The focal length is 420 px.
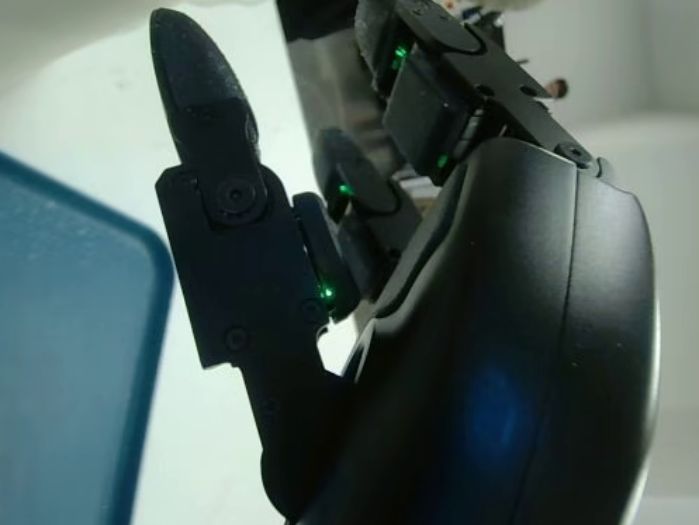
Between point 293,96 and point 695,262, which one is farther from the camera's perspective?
point 695,262

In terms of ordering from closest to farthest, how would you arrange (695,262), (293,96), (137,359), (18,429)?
(18,429)
(137,359)
(293,96)
(695,262)

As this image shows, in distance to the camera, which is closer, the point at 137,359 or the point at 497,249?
the point at 497,249

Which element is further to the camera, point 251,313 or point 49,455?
point 49,455

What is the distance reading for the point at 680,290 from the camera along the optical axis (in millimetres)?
3127

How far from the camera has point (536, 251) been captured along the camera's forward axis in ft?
0.206

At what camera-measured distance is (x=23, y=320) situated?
0.225m

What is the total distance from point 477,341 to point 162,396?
306 mm

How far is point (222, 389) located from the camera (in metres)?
0.371

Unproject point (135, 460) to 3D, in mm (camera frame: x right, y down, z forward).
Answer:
(-137, 126, 279)

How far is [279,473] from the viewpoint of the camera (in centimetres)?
6.9

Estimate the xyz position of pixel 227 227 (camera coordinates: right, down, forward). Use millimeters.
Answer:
(-22, -7, 78)

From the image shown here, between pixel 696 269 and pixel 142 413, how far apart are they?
3.878 meters

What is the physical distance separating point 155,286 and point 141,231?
4.1 centimetres

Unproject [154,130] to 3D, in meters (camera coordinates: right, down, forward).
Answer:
(-0.152, -0.103, 0.324)

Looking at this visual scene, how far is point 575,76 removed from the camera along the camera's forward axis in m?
3.704

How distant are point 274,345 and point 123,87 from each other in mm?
305

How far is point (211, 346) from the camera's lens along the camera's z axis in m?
0.073

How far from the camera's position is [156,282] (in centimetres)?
30.8

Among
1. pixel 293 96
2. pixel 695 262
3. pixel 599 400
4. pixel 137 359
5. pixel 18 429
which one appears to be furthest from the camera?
pixel 695 262

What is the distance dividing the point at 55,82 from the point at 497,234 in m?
0.297

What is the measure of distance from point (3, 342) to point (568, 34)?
462.3 centimetres

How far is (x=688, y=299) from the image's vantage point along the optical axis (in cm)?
311.1
